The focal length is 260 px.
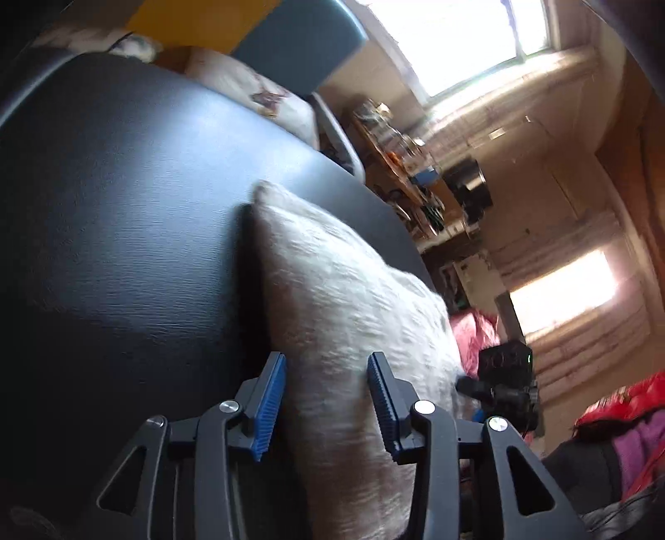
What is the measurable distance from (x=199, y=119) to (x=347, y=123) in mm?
1233

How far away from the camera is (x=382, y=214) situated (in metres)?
0.62

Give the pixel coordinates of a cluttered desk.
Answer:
(416, 183)

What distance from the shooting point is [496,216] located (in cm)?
249.4

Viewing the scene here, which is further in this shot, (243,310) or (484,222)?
(484,222)

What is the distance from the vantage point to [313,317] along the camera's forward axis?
0.13m

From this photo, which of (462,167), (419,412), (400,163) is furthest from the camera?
(462,167)

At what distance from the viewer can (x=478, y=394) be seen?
7.71 inches

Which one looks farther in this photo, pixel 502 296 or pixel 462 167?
pixel 502 296

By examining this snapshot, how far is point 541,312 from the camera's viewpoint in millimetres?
2242

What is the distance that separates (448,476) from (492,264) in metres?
3.16

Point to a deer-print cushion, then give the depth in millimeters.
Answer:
[258,87], 540 millimeters

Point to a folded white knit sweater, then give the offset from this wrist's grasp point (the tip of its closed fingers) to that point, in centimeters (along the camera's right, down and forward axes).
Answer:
(345, 316), offset (1.0, -2.0, 0.7)

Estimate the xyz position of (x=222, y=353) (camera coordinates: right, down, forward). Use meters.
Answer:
(-0.067, 0.041, 0.149)

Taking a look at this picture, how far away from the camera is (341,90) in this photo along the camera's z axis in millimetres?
1038

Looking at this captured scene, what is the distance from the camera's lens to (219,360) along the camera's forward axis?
145mm

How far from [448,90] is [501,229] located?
1.90 m

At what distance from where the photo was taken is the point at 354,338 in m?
0.13

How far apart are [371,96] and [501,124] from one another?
39.61 inches

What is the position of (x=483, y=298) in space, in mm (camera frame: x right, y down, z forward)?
(1813, 106, 2574)
